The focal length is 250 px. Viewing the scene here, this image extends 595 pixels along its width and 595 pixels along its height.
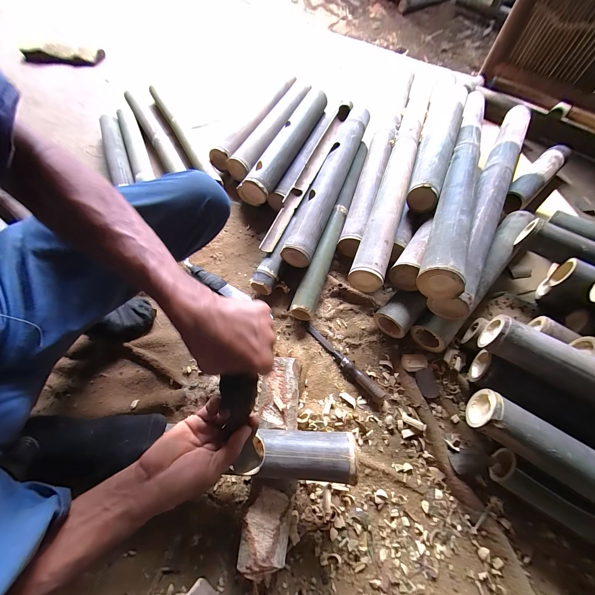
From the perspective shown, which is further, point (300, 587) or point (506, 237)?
point (506, 237)

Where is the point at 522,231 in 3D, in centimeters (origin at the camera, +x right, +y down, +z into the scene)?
(55.8, -16.3, 63.0)

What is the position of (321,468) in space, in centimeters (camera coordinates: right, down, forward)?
(3.6, 25.9, 38.4)

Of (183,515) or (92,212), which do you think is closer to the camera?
(92,212)

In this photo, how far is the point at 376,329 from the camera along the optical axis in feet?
1.99

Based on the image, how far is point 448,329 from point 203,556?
0.60m

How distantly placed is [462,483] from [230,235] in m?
0.76

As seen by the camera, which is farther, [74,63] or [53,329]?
[74,63]

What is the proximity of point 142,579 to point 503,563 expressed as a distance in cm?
59.1

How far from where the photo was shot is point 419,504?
46.0 cm

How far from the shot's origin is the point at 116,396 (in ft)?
1.76

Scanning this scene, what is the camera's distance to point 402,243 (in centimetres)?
63.0

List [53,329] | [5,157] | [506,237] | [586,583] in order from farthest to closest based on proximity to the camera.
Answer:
1. [506,237]
2. [586,583]
3. [53,329]
4. [5,157]

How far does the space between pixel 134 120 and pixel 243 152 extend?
1.574ft

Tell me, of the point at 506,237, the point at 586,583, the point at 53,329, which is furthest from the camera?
the point at 506,237

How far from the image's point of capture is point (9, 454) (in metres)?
0.29

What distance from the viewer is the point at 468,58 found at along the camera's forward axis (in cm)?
158.0

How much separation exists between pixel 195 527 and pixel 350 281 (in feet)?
1.77

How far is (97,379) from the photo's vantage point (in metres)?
0.55

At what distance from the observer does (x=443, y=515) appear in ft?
1.48

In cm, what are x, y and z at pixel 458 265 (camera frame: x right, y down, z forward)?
(26.9, -5.3, 42.6)

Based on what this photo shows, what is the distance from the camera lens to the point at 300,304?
576 mm

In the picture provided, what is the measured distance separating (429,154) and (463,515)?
81.6 cm
